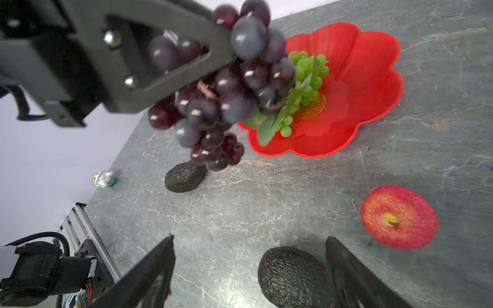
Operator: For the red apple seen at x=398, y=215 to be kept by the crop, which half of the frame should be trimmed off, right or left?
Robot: Left.
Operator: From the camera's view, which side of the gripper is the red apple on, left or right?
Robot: Right.
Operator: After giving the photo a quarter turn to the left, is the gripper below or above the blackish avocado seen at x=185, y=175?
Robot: Above.
